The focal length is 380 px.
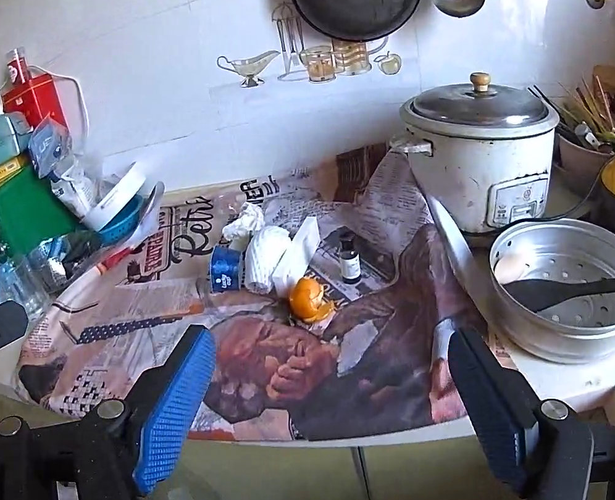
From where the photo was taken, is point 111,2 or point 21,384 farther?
point 111,2

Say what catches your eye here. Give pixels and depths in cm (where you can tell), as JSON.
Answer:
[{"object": "rice cooker", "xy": [482, 162], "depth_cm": 45.3}, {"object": "blue can", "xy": [224, 270], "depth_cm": 55.6}, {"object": "crumpled tissue", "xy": [244, 220], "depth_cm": 68.7}, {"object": "white foam fruit net", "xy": [266, 257]}, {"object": "small dark bottle", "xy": [351, 257], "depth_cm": 52.8}, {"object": "black spatula", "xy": [543, 294], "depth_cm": 41.5}]

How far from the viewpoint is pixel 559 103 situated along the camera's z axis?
0.624 metres

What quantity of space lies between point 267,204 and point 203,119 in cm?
23.5

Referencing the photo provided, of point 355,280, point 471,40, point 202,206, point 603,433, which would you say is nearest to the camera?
point 603,433

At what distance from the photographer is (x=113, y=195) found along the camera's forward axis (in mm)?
712

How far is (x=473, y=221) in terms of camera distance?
50.9 cm

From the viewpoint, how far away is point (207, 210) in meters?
0.842

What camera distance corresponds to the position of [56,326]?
570 mm

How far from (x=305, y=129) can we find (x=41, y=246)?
62.6 centimetres

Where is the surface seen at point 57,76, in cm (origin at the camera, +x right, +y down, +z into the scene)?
(-62.4, -41.6, 71.5)

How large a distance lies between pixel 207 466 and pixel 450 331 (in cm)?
43.7

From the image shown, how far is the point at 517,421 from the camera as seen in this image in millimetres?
70

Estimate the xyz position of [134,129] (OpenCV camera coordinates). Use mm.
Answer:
(-408, -275, 792)

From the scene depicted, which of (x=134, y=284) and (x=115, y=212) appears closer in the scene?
(x=134, y=284)

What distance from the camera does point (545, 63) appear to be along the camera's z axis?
0.609 metres

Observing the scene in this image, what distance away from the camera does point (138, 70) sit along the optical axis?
2.333ft

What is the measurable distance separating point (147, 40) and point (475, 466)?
99.6 centimetres
